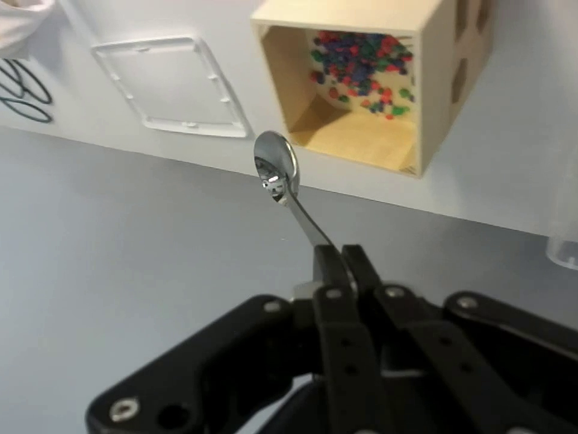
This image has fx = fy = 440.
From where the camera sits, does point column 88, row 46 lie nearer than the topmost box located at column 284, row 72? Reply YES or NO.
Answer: NO
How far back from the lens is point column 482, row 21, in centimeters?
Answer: 42.0 cm
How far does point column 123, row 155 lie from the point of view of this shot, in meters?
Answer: 1.242 m
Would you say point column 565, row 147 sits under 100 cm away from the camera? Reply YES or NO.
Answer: YES
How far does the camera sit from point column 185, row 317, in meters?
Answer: 0.783 m
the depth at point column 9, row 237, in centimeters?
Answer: 115.8 cm
